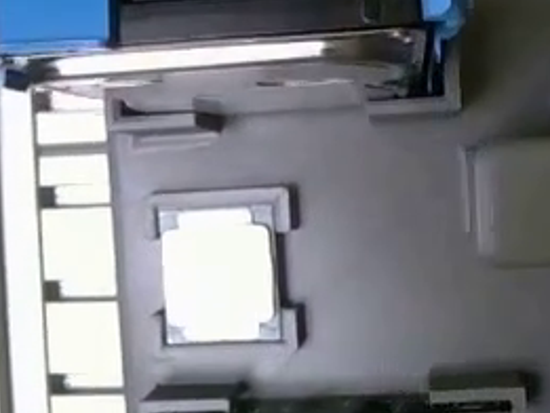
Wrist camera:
- distance camera the grey moulded holder tray located at (374, 178)
Report lengths in m. A rough figure will do. Tell me briefly.
- Depth: 0.32 m.
- Work out how far the spot at pixel (203, 348) is from the camera's viewpoint. Report lengths in m. A rough figure will do. Tell me briefly.
- Looks like 0.33 m.
- At what distance from the camera does the spot at pixel (529, 53) appear? Report lengths in m. A rough figure will do. Tell me briefly.
- Close to 0.31 m.
- Please compare the spot at pixel (523, 34) and the spot at pixel (399, 62) and say which is nearer to the camera. Answer in a sentence.
- I'd say the spot at pixel (399, 62).
- Say the depth of the spot at pixel (511, 5). Report lengths in m. A rough figure will do. Tell me briefly.
- Maybe 0.31 m.
- What's the camera's distance to the spot at pixel (536, 277)? Report lengths in m. A rough figure will do. Tell me briefly.
- Close to 0.31 m.
- is the spot at pixel (234, 327) closer than 0.48 m to the camera
- Yes.
- Measure the straight-line distance from the spot at pixel (529, 53) to the grey moulded holder tray located at (374, 178). Report lengths in m. A rough figure will do. Tell me briefly.
- Looks like 0.08 m.
